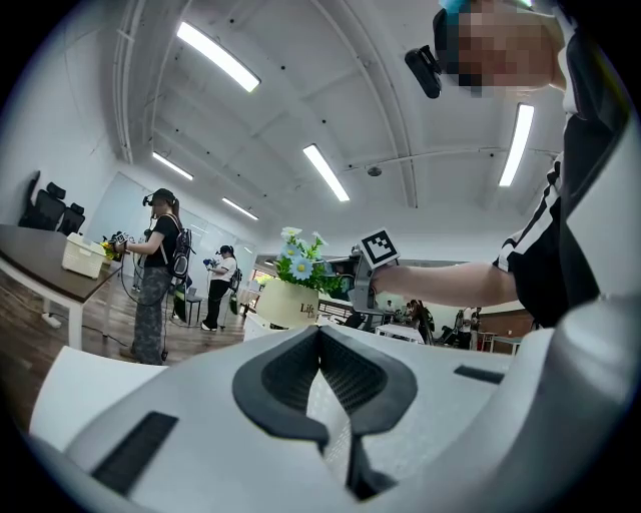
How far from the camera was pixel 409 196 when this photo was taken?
2.876 meters

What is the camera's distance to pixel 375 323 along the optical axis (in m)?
3.231

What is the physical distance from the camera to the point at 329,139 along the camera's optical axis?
2.409m

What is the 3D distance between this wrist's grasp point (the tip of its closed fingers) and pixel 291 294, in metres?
0.165

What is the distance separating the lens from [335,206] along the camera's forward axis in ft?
14.502

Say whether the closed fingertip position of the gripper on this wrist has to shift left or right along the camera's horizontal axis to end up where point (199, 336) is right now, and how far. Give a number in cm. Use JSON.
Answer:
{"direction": "left", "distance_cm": 186.0}

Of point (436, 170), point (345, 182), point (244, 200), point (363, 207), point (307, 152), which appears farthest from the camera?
point (244, 200)

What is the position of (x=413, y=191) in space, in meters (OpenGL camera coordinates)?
(1.908, 1.215, -2.633)

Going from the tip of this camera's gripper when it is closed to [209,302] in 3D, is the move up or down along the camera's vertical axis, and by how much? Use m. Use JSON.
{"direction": "down", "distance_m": 0.826}

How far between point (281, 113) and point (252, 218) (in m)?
4.238

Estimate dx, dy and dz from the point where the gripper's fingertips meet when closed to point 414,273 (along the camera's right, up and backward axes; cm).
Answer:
(16.8, 1.5, -13.9)

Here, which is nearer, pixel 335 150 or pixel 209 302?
pixel 209 302

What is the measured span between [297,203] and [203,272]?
3.900 m

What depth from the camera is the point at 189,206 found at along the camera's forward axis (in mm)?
3766

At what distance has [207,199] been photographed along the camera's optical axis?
4198 millimetres

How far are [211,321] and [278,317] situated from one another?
2.865 m

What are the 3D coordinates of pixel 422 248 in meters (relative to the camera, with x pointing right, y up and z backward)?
(2.167, 0.063, -2.792)

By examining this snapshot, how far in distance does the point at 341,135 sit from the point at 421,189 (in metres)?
1.970

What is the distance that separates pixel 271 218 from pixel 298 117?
14.307 ft

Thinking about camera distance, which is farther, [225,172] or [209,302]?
[225,172]

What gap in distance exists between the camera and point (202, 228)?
4.203m

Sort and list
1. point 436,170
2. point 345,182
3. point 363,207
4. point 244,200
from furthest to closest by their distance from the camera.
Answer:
point 244,200 → point 363,207 → point 345,182 → point 436,170

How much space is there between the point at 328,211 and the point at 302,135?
7.747 ft

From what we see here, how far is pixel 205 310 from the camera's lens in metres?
3.044

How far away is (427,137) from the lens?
1.698 m

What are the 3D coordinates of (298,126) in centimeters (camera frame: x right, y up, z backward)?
(-35.5, 228.2, -226.6)
